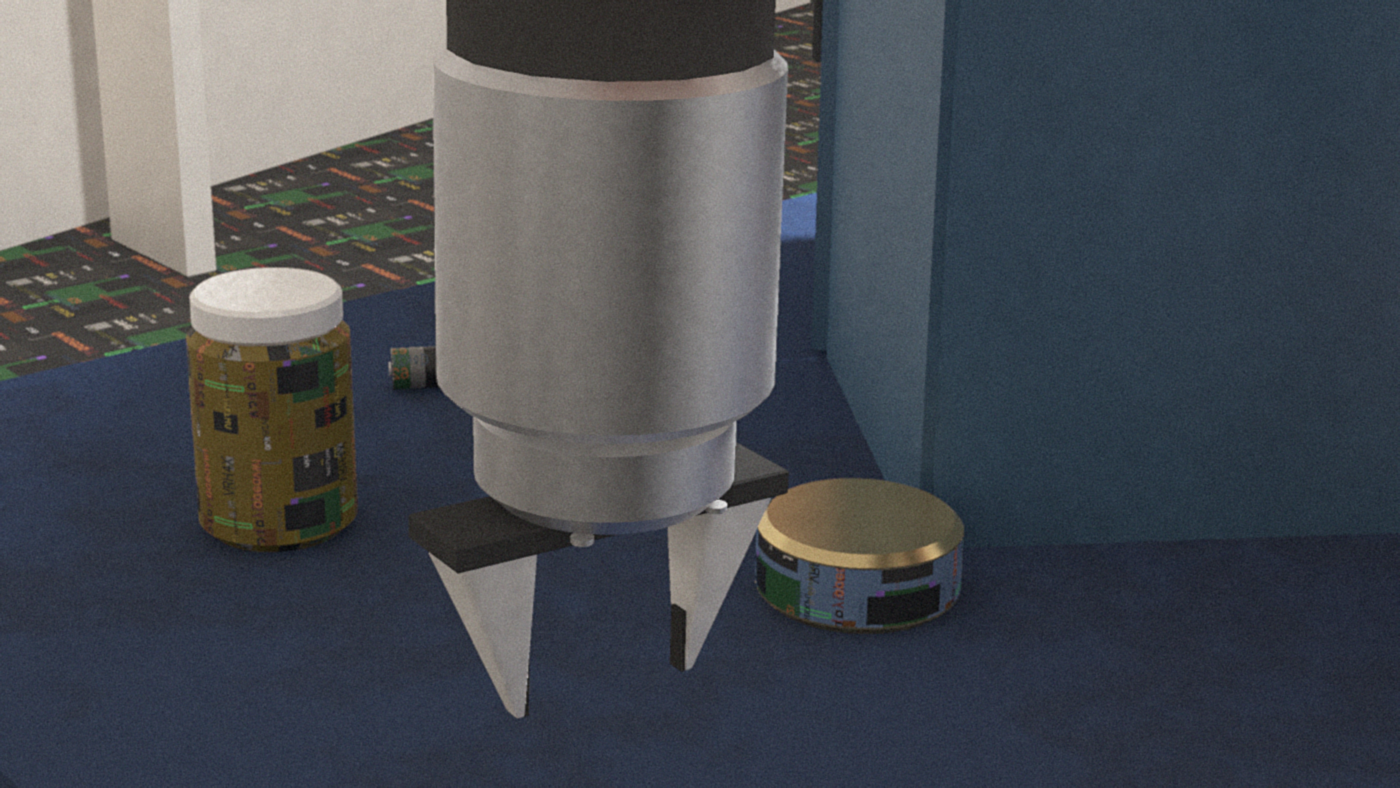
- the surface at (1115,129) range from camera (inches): 36.5
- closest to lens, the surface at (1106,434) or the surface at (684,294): surface at (684,294)
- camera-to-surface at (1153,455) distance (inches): 38.6
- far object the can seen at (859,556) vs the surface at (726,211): can seen at (859,556)
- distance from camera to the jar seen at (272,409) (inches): 37.1
